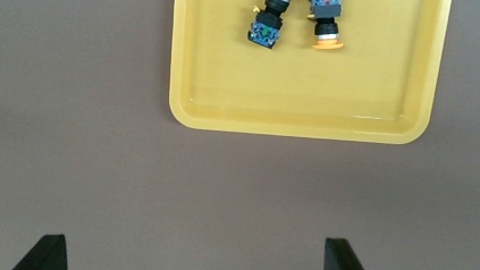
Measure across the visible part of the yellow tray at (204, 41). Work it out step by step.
True span ≈ 33.3 cm
Opposite edges: (173, 17), (444, 38)
Span in the image = √((444 - 173)² + (38 - 17)²) = 272 px
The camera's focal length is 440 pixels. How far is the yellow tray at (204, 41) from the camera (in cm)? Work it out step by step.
Distance from the camera = focal length · true span / span in the image = 440 · 33.3 / 272 = 53.9 cm
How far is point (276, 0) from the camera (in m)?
0.523
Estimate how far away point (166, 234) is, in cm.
62.0
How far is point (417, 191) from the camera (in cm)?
60.5
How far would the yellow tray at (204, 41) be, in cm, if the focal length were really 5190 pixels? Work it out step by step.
Distance from the camera = focal length · true span / span in the image = 5190 · 33.3 / 272 = 635.4 cm
